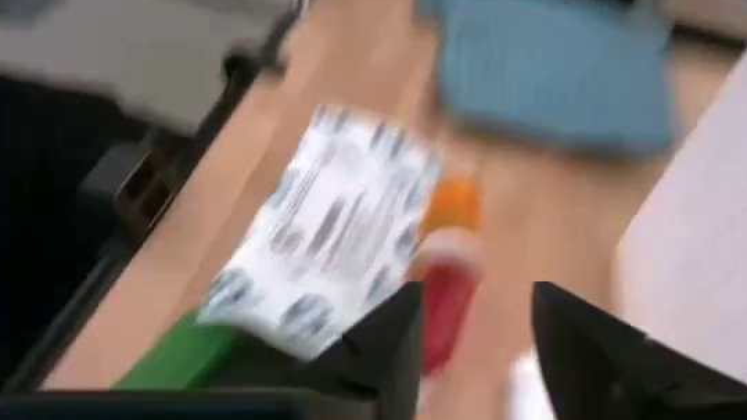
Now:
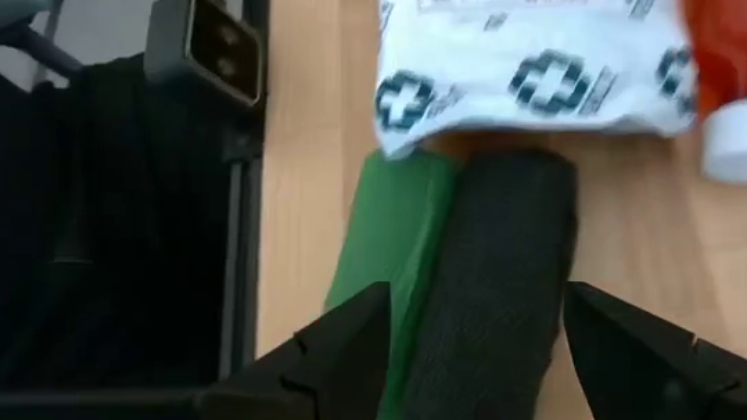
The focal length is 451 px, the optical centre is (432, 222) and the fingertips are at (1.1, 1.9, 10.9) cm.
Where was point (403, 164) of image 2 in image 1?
[202, 332]
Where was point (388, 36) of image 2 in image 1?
[244, 247]
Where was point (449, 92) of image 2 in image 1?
[249, 302]
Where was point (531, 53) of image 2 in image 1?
[307, 293]
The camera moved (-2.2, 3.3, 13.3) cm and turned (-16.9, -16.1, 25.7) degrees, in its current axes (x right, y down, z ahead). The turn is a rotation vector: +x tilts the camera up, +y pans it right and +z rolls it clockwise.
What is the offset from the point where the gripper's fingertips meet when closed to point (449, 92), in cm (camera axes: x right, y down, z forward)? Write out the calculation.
In image 1: (249, 302)
Lens distortion: small
Corrected for the turn = (249, 302) rotated by (16.9, 16.1, -25.7) degrees = (404, 209)
Disparity in y = 209 − 92 = 117 px
Pixels from centre = 209 − 222 = -13 px
Depth = (focal length × move down − pixels from centre × move ahead) ÷ disparity = (451 × 3.3 − (-13) × 13.3) ÷ 117 = (1488.3 − (-172.9)) ÷ 117 = 1661.2 ÷ 117 = 14.2 cm
Right of the camera = (x − centre x) × depth ÷ focal length = (449 − 432) × 14.2 ÷ 451 = 0.5 cm
Down from the camera = (y − centre y) × depth ÷ focal length = (92 − 222) × 14.2 ÷ 451 = -4.1 cm
Offset = (right, down, depth) − fingertips = (0.5, -4.1, 14.2) − (1.1, 1.9, 10.9) = (-0.6, -6.0, 3.3) cm
Would closing now pinch that exact spot? no
